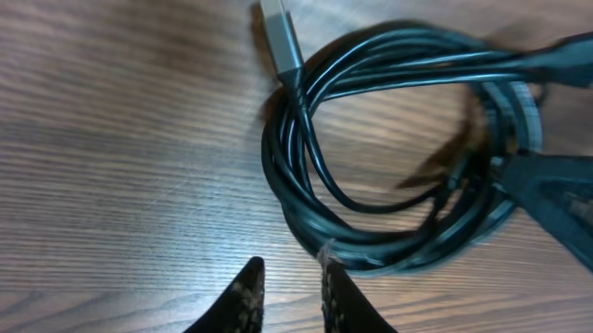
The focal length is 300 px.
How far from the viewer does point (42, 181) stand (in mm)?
133

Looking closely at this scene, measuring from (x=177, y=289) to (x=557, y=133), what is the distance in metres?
0.247

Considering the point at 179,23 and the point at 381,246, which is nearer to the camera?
the point at 179,23

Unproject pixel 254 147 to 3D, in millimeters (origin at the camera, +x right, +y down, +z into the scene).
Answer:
(-21, -10, 147)

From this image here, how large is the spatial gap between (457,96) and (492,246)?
0.399 feet

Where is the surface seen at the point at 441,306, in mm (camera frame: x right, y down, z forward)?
(111, 107, 229)

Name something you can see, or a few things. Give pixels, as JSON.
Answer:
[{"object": "thin black cables", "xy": [289, 190]}]

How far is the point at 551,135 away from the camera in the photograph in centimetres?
18.3

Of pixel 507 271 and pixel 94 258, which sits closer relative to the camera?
pixel 94 258

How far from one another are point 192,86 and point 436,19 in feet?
0.383

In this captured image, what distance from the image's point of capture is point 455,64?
142 mm

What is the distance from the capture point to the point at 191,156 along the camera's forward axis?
0.143 metres

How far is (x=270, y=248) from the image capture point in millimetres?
174

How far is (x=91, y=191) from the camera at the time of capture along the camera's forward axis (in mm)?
139

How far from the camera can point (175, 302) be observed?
0.176 metres

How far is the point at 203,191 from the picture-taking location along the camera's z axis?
151mm

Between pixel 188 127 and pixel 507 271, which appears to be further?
pixel 507 271

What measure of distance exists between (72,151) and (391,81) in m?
0.147
